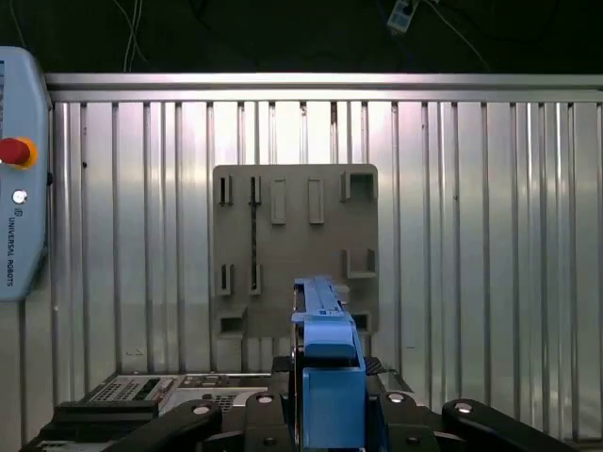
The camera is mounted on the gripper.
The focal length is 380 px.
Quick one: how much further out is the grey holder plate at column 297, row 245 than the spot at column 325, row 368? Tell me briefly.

356 millimeters.

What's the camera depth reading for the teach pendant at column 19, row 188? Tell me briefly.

431 millimeters from the camera.

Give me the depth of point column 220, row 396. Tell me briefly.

Roughly 407 millimeters from the viewpoint.

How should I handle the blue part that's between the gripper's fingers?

Hold it firmly but gently so it doesn't crack or slip.

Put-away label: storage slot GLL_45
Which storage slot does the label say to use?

GLL_45

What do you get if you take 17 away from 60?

43

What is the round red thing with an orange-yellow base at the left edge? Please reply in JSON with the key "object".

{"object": "emergency stop button"}

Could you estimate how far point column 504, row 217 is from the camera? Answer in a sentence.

It's roughly 494 millimeters from the lens.

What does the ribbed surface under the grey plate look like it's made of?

It seems to be made of metal, probably aluminium.

